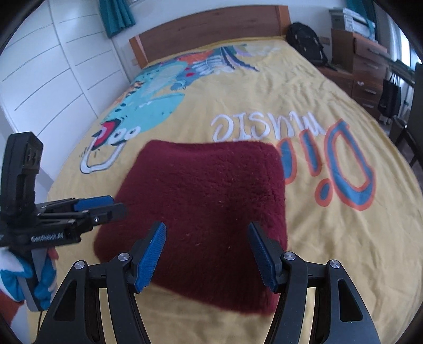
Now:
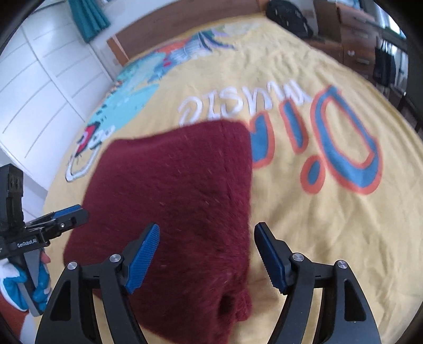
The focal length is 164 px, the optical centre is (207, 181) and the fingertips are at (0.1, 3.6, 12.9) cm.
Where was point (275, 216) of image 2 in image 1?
[297, 220]
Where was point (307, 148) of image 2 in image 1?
[320, 173]
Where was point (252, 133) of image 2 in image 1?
[280, 155]
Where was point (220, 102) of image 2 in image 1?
[250, 124]
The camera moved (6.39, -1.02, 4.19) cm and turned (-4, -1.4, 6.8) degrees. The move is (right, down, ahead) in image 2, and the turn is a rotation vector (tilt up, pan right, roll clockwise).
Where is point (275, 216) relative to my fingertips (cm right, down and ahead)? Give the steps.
Match in image 1: (297, 220)
Lens distortion: too large to triangulate
Depth by eye ≈ 15.5 cm
Right of the camera ≈ 7.0 cm
Down from the camera ≈ 3.6 cm
From the fingertips = (right, down, depth) - fingertips = (7.0, 3.6, 15.5) - (0.1, 3.6, 12.9) = (6.9, 0.0, 2.6) cm
If I closed now, would that point be between the fingertips? no
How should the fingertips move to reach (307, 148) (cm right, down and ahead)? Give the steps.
Match in image 1: (320, 173)
Lens distortion: too large to triangulate
Depth by eye ≈ 17.8 cm
Right of the camera ≈ 12.6 cm
Down from the camera ≈ -4.1 cm
From the fingertips = (right, down, depth) - fingertips = (12.6, -4.1, 17.8) - (0.1, 3.6, 12.9) = (12.5, -7.7, 4.9) cm
If I closed now, would that point be between the fingertips? no
